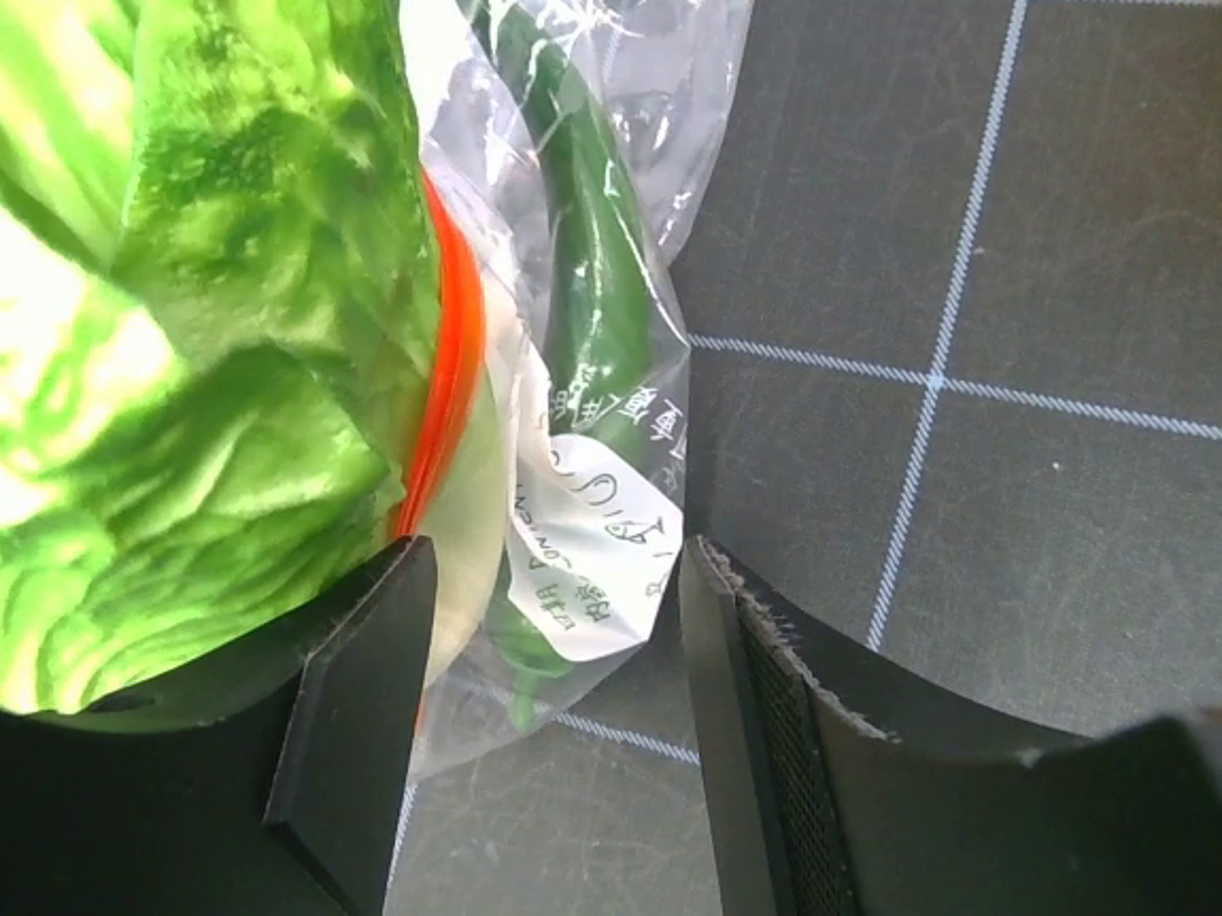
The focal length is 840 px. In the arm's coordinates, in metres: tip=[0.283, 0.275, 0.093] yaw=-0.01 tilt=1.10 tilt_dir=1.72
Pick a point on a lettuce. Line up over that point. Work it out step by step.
Lettuce: pixel (141, 317)
Spot straight below the gripper: (618, 580)
Gap right in the picture: about -0.017 m
Gap up in the picture: about 0.020 m
Picture right, in the arm's axes = (cos(yaw), sin(yaw)) = (cos(-0.01), sin(-0.01)) = (1.000, -0.010)
Picture up, in the arm's axes = (-sin(yaw), cos(yaw)) = (0.010, 1.000)
Move = gap right * picture right + gap up * picture up = -0.017 * (1.000, -0.010) + 0.020 * (0.010, 1.000) = (-0.017, 0.020) m
New position = tip + move = (0.283, 0.275) + (-0.017, 0.020) = (0.266, 0.295) m
Length of the move = sqrt((-0.017)^2 + 0.020^2) = 0.026 m
Lined up before the move (within 0.02 m)? 0.026 >= 0.02, so no
